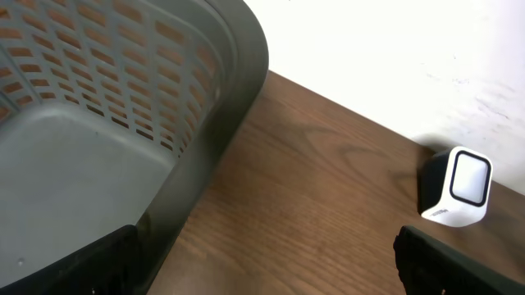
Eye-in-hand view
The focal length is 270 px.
Along the gripper's pointing direction, the basket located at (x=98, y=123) lies ahead of the fingertips by 28 centimeters.
Relative to the end effector, the basket falls on the left.
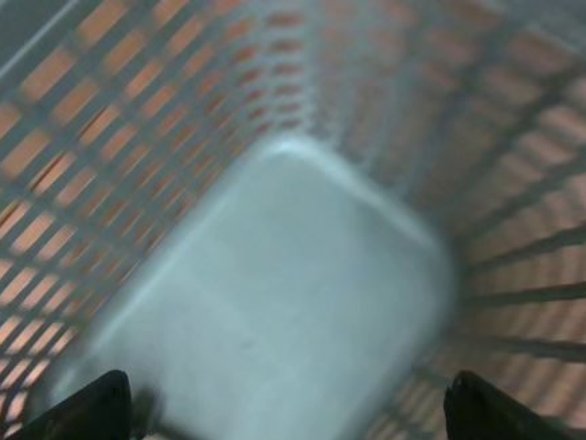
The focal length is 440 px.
Along the gripper's pointing direction, the basket located at (x=551, y=281) lies ahead of the fingertips by 14 centimeters.
Relative to the end effector, the basket located at (x=551, y=281) falls on the right.
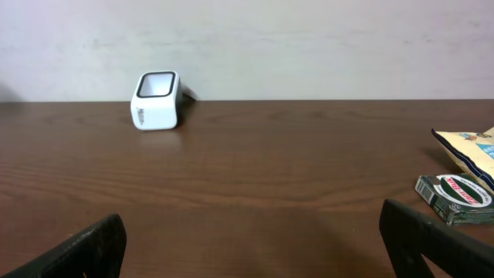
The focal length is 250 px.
Along the gripper's pointing direction, the box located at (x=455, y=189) lies ahead of the fingertips by 18 centimeters.
Relative to the end effector, the box falls on the right.
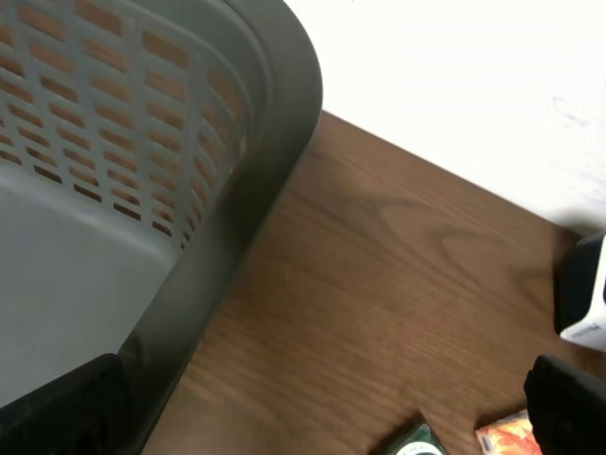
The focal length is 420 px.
Along the gripper's pointing direction, the grey basket located at (x=255, y=169) lies ahead of the fingertips by 7 centimeters.
Relative to the end effector, the grey basket located at (x=255, y=169) falls on the left.
